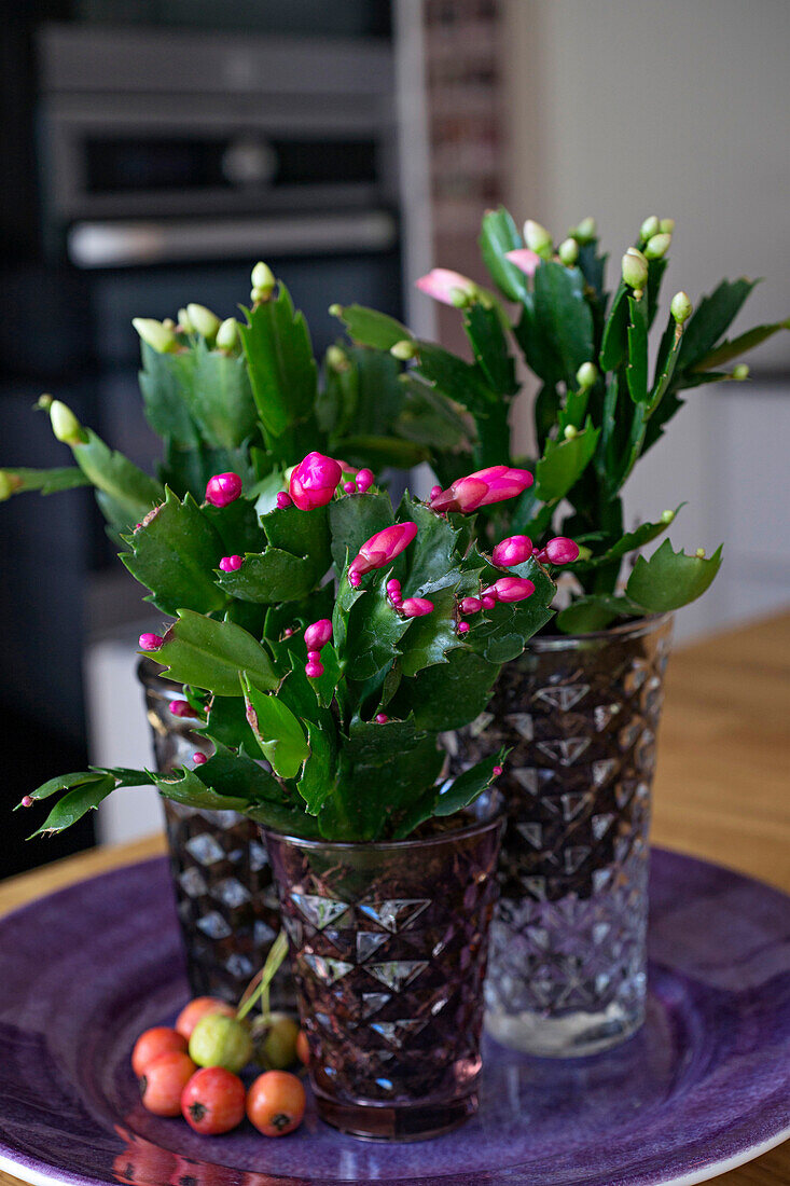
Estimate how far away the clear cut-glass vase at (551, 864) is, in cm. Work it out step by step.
Edge pixels: (568, 637), (537, 1056)
Actual size ≈ 18.6 cm
Size in the image = sqrt((568 - 537)^2 + (1056 - 637)^2) = 420 px
Focal length ≈ 1330 px
Depth = focal length * actual size / size in the image = 1330 * 18.6 / 420 = 58.9 cm
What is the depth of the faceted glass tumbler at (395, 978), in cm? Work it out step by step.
Edge pixels: (381, 844), (381, 1140)
Actual size ≈ 11.5 cm
Size in the image = 1140 - 844 = 296 px
Depth = focal length * actual size / size in the image = 1330 * 11.5 / 296 = 51.7 cm
